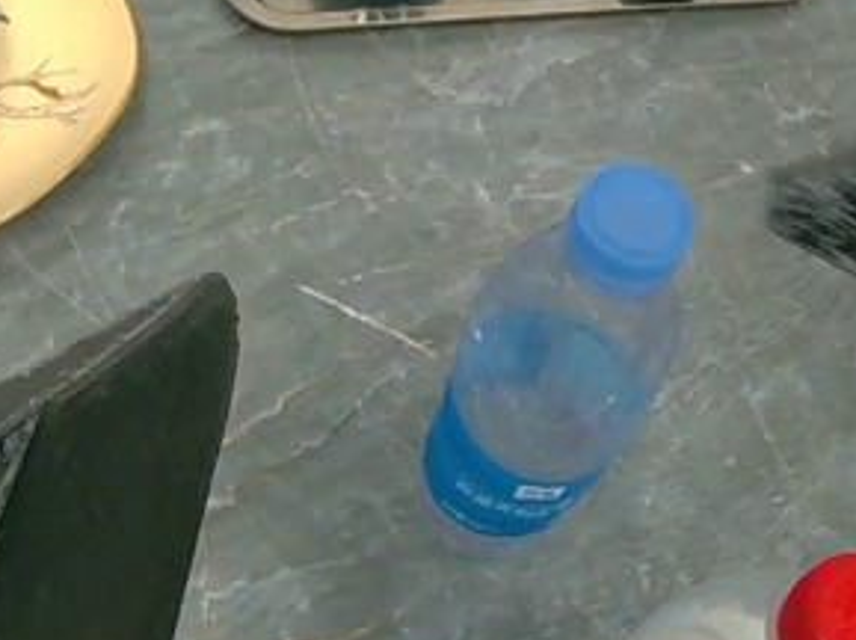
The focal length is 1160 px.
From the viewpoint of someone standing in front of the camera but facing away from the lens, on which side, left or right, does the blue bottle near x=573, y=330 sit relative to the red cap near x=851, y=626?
left

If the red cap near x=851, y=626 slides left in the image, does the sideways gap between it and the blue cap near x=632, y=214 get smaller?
yes

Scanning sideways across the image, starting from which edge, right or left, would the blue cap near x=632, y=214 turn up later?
left

